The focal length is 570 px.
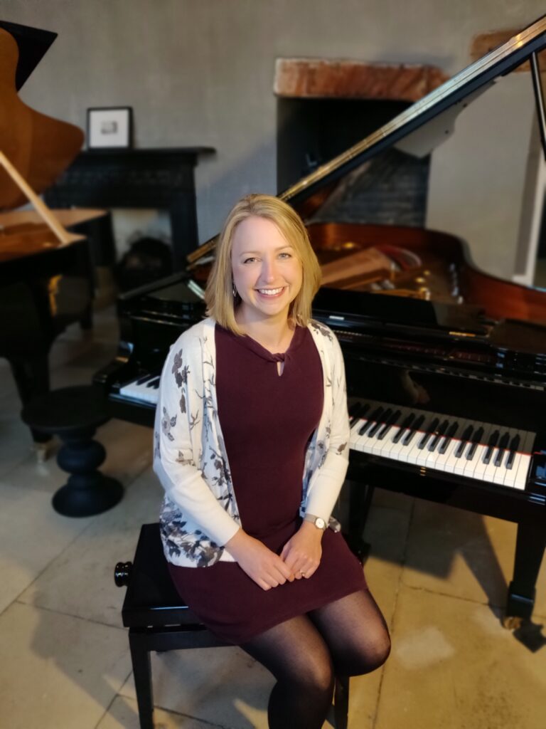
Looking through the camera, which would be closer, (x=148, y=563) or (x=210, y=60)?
(x=148, y=563)

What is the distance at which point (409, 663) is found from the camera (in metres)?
1.67

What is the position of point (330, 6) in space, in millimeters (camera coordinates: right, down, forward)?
(230, -1437, 2279)

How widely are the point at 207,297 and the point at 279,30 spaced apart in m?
1.73

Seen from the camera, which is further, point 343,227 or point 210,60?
point 343,227

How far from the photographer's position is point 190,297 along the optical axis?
6.67ft

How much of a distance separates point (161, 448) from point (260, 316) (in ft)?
1.23

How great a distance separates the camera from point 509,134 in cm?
420

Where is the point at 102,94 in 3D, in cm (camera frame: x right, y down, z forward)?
(-60, -95, 200)

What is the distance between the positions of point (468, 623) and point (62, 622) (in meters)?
1.30

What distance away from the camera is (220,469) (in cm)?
130

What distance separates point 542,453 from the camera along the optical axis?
58.7 inches

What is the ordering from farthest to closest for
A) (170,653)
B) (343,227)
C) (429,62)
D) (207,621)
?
(343,227) > (429,62) > (170,653) > (207,621)

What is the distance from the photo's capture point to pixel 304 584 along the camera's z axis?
1.26m

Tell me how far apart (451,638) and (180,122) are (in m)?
3.08

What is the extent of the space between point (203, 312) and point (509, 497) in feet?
3.61

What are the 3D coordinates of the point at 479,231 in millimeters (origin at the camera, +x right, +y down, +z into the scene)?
(1622, -1047, 4449)

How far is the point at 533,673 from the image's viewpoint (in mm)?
1632

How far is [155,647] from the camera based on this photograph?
4.30ft

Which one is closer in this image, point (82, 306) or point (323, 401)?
point (323, 401)

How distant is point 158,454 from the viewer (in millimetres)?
1312

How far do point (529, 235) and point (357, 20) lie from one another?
2.97 meters

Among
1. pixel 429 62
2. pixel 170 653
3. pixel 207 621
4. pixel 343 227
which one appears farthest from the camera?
pixel 343 227
